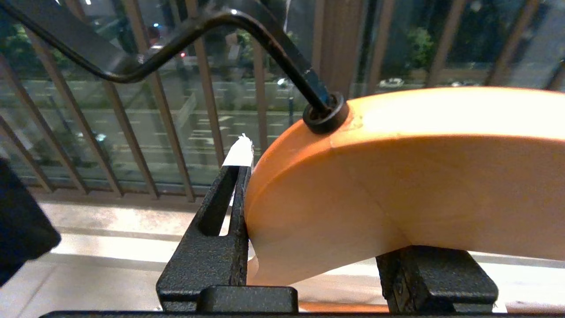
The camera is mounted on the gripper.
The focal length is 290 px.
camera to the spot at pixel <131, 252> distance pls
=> 41.9 inches
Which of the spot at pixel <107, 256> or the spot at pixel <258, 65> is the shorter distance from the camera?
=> the spot at pixel <258, 65>
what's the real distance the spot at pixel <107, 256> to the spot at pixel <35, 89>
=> 25.7 inches
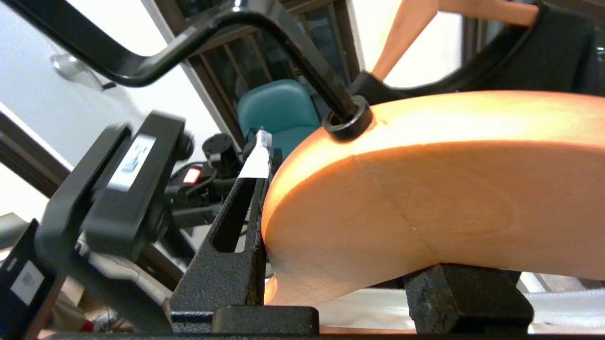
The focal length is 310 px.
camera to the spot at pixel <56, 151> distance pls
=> 40.9 inches
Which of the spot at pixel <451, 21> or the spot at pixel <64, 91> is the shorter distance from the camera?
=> the spot at pixel <64, 91>
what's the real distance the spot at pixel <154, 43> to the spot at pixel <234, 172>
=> 45.5 inches
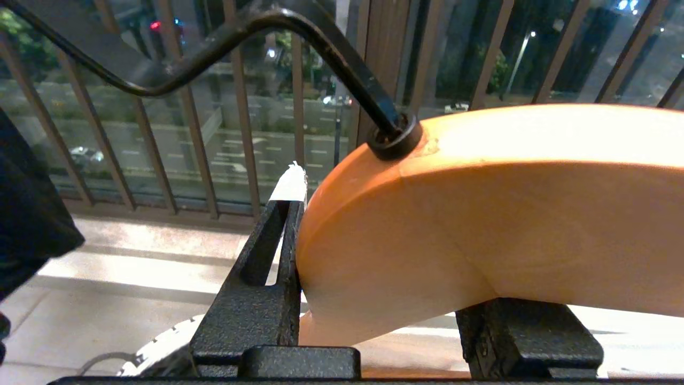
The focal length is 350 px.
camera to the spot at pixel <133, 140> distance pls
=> 35.6 inches
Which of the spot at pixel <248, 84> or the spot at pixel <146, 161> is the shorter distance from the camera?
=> the spot at pixel <248, 84>
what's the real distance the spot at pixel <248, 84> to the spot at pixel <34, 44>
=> 18.5 inches
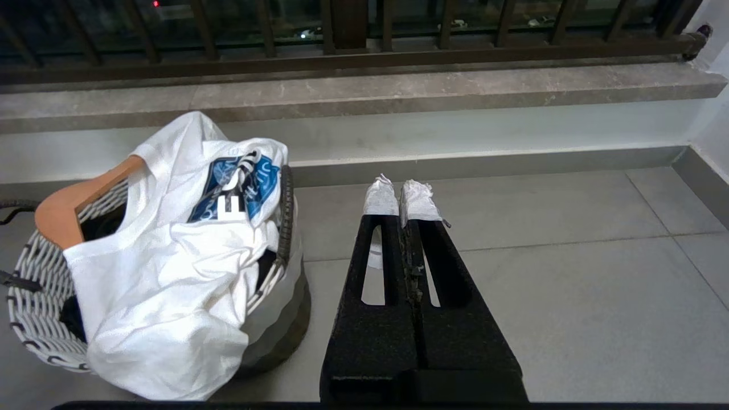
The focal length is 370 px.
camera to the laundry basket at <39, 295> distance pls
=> 19.4 inches
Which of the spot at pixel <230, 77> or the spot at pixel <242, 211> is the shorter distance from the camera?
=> the spot at pixel <242, 211>
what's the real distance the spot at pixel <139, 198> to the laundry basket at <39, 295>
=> 7.0 inches
